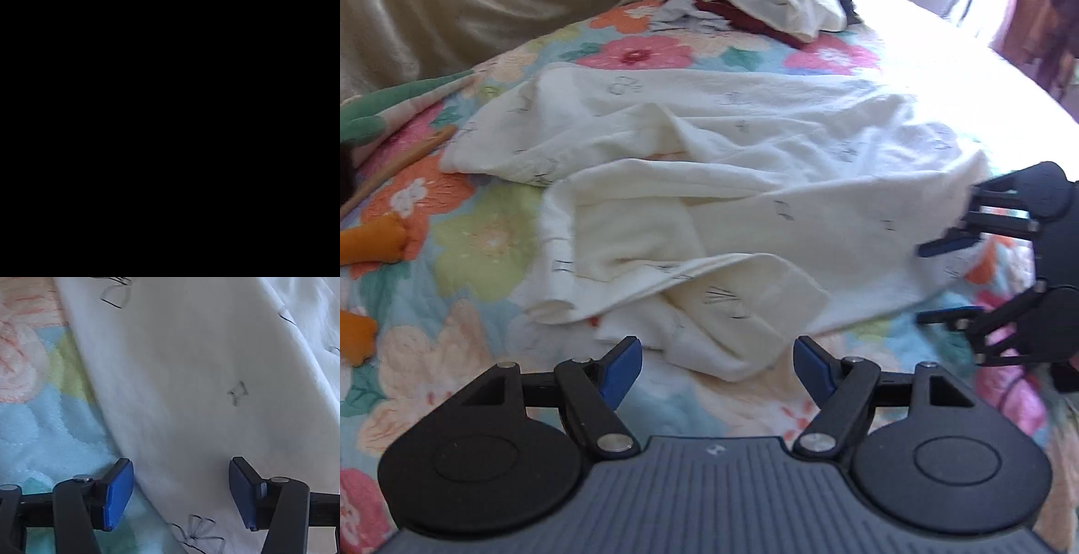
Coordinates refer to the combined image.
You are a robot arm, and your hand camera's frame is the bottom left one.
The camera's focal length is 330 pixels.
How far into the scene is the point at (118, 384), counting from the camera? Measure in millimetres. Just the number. 160
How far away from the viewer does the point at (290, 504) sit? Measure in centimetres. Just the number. 8.2
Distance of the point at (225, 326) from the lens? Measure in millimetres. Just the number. 157
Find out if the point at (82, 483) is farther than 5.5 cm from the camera yes
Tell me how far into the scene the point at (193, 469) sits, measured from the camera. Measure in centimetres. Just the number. 15.6
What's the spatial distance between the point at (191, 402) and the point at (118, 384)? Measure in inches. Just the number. 1.4
